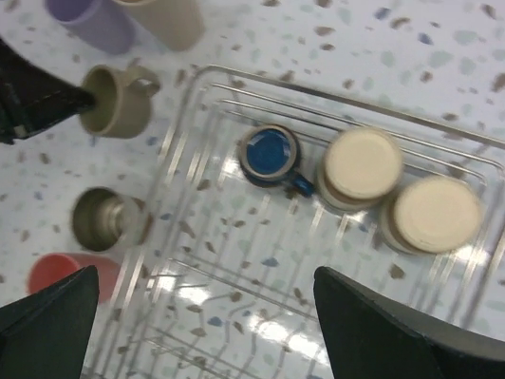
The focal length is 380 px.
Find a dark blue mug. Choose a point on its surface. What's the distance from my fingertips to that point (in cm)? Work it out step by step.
Where the fingertips would meet: pixel (205, 276), depth: about 14.9 cm
Dark blue mug: pixel (270, 153), depth: about 35.3 cm
Ahead = object depth - fingertip depth = 35.3 - 14.9 = 20.4 cm
Right of the fingertips: about 5.9 cm
Down from the fingertips: about -9.1 cm
Total distance = sqrt(ahead^2 + right^2 + down^2) = sqrt(20.4^2 + 5.9^2 + (-9.1)^2) = 23.1 cm
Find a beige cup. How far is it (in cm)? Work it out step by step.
Location: (121, 113)
Edges: (117, 137), (122, 70)
Apparent size = sqrt((122 - 117)^2 + (137 - 70)^2) = 67 px
True size: about 5.8 cm
Distance = focal length * true size / apparent size = 380 * 5.8 / 67 = 32.9 cm
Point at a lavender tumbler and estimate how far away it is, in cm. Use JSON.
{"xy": [97, 20], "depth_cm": 42.3}
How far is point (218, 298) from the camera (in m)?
0.47
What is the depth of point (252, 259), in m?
0.46
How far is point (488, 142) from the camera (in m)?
0.31
